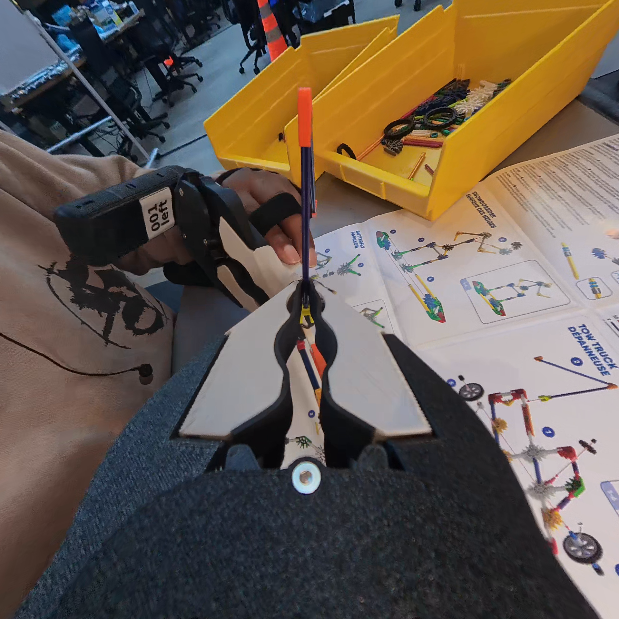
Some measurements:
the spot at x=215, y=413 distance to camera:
7 centimetres
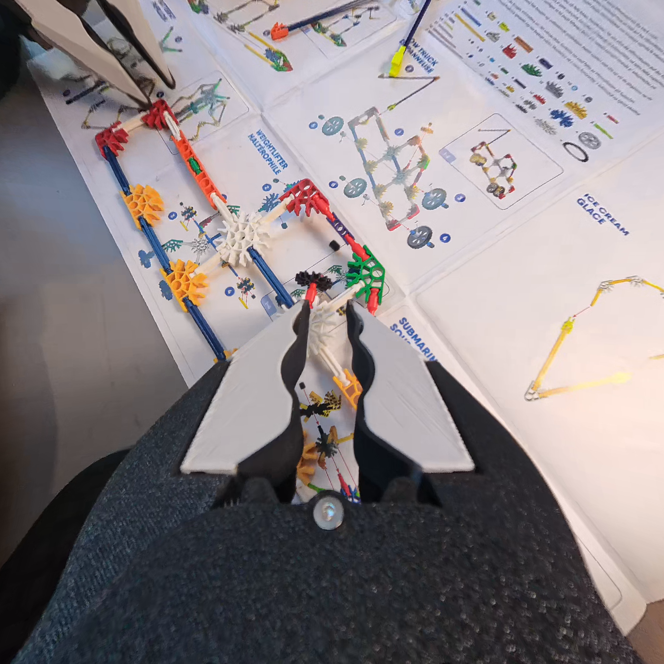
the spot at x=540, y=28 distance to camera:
22 centimetres
